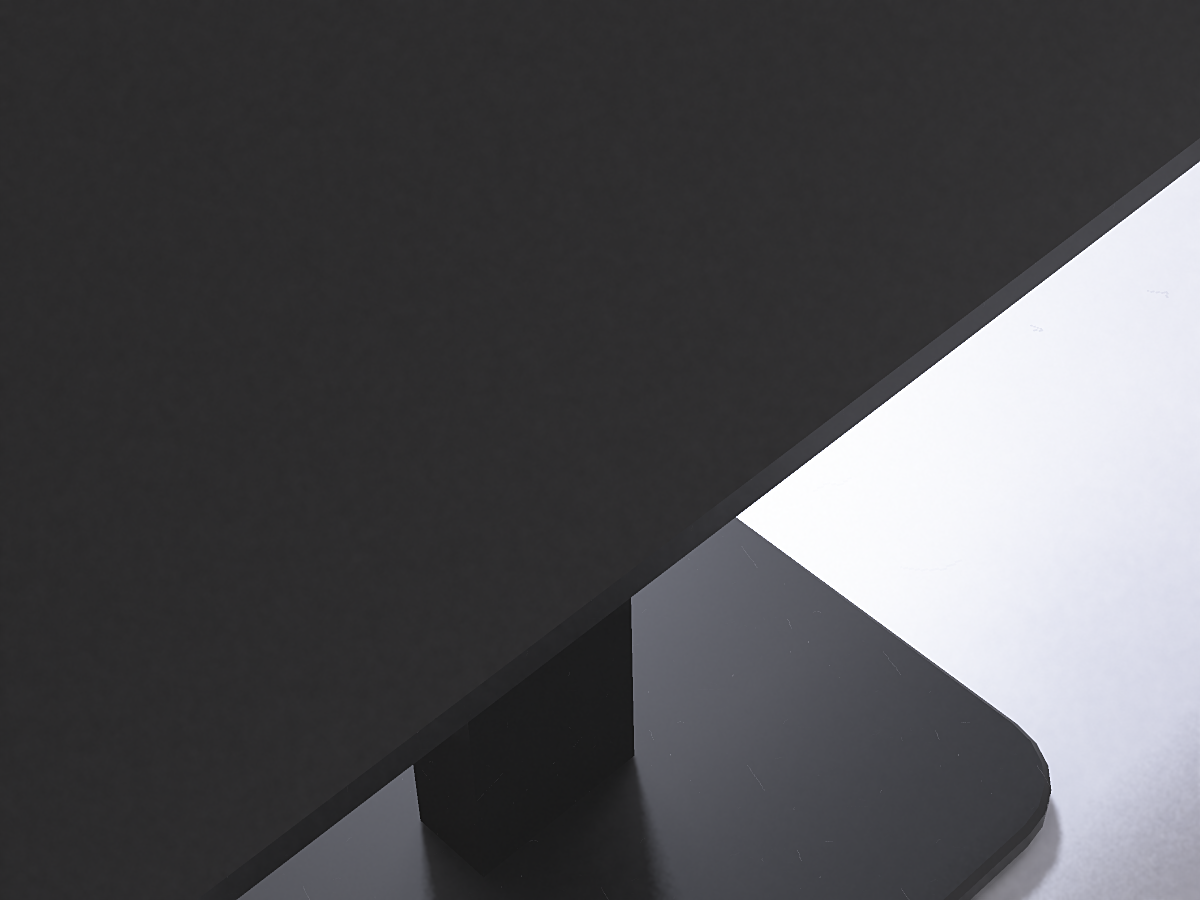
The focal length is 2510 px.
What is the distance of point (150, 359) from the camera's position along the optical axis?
1.434 ft

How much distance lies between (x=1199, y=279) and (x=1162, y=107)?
151 mm

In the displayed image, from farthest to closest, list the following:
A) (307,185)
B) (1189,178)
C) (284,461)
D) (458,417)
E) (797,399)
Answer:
(1189,178)
(797,399)
(458,417)
(284,461)
(307,185)

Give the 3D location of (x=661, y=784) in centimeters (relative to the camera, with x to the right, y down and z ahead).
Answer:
(1.6, 9.0, 67.3)

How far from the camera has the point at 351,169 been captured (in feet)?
1.471

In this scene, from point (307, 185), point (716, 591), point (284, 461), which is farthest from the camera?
point (716, 591)

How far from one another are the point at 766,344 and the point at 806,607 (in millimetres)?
143

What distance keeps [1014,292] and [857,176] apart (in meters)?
0.109

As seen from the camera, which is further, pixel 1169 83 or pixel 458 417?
pixel 1169 83

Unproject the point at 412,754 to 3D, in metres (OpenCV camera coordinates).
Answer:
(-0.043, 0.070, 0.575)

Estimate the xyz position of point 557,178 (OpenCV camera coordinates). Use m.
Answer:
(-0.008, -0.053, 0.495)

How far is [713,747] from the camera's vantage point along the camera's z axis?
0.681 meters

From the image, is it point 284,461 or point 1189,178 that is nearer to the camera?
point 284,461

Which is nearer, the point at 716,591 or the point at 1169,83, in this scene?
the point at 1169,83

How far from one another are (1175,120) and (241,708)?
32.1cm

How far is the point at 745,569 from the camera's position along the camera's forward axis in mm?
724

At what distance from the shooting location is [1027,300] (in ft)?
2.660

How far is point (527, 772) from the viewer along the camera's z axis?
0.641 meters

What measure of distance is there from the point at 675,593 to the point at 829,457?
0.257ft

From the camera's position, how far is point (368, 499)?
1.664 feet

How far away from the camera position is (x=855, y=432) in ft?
2.536

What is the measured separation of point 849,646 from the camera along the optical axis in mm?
704

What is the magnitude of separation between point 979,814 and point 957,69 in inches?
7.95
